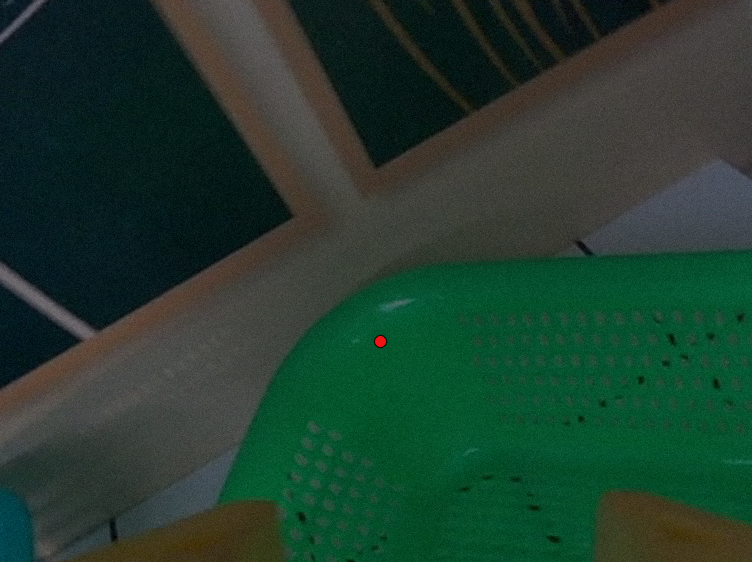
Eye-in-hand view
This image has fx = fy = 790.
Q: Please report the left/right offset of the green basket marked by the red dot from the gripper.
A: Left: 0.7 in.
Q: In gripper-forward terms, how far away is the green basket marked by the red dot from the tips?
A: About 8.1 in.
